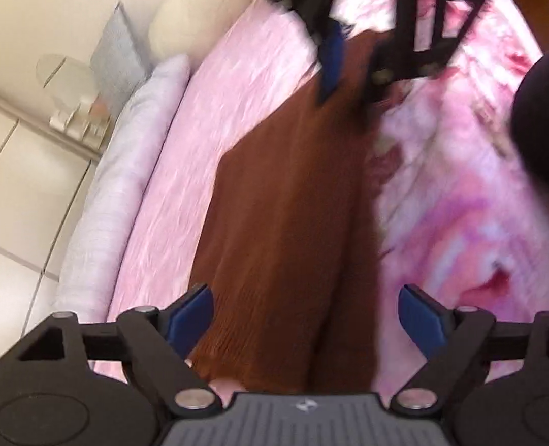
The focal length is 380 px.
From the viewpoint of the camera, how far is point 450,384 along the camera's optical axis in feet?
0.202

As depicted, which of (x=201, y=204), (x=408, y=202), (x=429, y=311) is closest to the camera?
(x=429, y=311)

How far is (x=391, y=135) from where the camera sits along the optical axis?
0.209 meters

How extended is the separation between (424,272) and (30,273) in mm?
2540

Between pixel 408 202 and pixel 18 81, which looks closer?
pixel 408 202

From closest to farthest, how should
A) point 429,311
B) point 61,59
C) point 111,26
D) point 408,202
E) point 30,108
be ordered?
point 429,311, point 408,202, point 111,26, point 61,59, point 30,108

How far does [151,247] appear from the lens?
727mm

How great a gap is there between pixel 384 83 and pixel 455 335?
4.62 inches

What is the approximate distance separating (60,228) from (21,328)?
73.6 cm

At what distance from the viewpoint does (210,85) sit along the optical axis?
2.713ft

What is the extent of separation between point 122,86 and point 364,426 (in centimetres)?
157.1

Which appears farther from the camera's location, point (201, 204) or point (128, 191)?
point (128, 191)

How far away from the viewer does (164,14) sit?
1.227 metres

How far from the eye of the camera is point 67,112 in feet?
7.007

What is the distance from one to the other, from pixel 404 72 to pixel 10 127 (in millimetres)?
2952

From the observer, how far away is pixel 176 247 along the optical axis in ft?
1.876

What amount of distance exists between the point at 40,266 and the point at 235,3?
202.1cm

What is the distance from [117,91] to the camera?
4.595ft

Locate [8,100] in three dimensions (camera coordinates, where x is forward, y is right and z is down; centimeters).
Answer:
(209.7, -193.7, -82.5)

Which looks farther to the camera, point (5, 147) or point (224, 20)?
point (5, 147)

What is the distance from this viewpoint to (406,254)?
17.1cm

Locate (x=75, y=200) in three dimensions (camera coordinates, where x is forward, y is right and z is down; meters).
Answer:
(2.412, -1.418, -0.140)

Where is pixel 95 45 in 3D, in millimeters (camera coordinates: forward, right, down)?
(1410, -818, -772)
